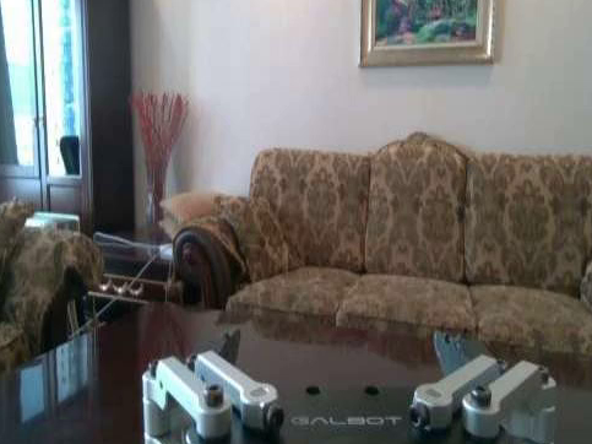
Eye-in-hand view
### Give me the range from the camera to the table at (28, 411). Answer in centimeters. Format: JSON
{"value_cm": 87.5}

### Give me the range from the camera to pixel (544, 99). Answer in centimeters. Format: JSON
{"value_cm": 222.1}

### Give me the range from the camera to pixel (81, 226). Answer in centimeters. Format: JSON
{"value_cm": 282.1}

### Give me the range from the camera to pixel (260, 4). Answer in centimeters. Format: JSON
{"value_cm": 276.4}

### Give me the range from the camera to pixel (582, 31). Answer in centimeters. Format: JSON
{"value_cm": 212.9}

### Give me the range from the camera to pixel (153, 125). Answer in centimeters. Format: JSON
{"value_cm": 291.7}

